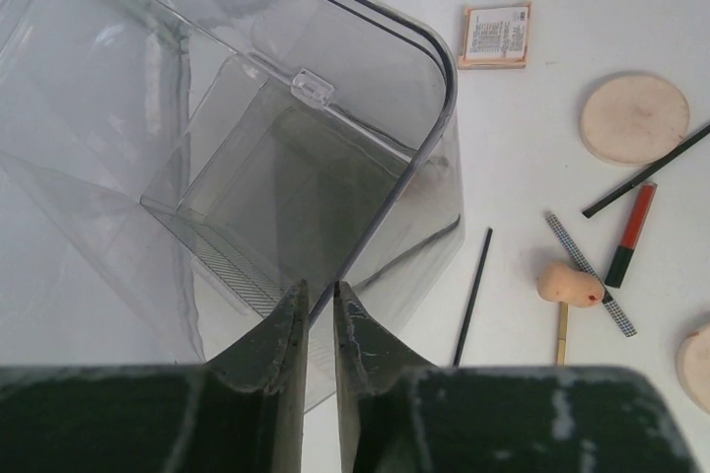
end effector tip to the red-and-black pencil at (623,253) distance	36.9 cm
